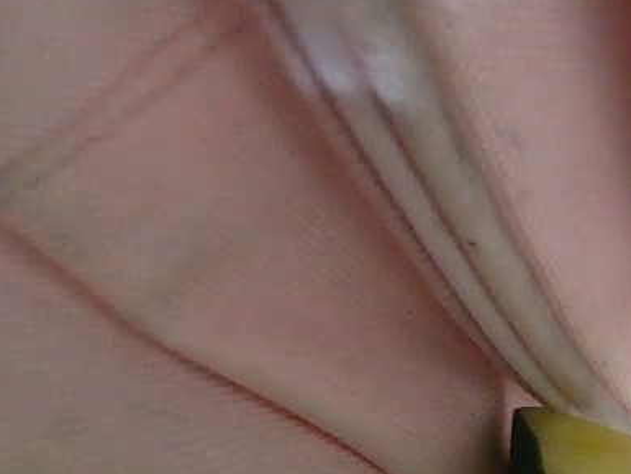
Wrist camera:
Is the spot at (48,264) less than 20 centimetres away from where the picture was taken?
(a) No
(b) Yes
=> (b)
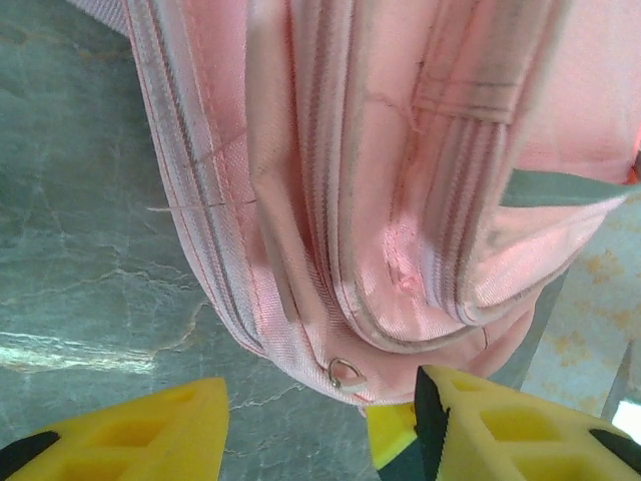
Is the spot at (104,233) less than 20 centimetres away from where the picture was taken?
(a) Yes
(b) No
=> (a)
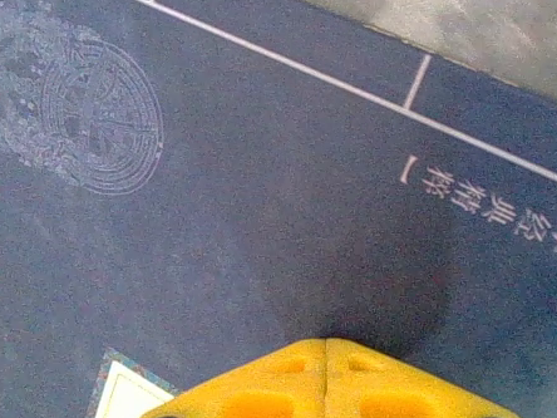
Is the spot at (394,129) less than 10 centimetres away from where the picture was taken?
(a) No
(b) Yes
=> (b)
